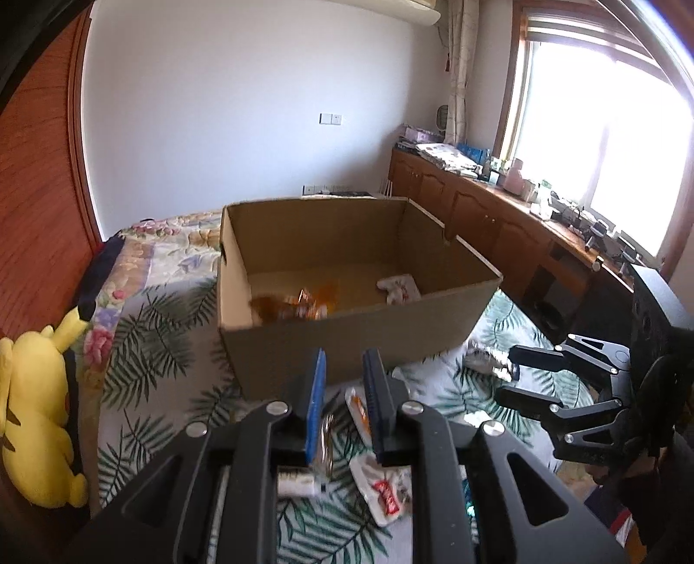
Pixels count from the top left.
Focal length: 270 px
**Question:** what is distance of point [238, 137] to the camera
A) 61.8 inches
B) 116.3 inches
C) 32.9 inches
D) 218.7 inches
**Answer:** A) 61.8 inches

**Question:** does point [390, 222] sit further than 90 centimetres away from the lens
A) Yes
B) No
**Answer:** B) No

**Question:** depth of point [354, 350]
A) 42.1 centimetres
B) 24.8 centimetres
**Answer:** B) 24.8 centimetres

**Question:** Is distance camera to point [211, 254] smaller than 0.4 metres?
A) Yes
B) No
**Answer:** B) No

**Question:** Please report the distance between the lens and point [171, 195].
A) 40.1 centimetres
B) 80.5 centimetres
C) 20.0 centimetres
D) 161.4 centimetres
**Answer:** D) 161.4 centimetres

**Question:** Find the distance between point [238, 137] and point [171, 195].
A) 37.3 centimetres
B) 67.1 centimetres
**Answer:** B) 67.1 centimetres

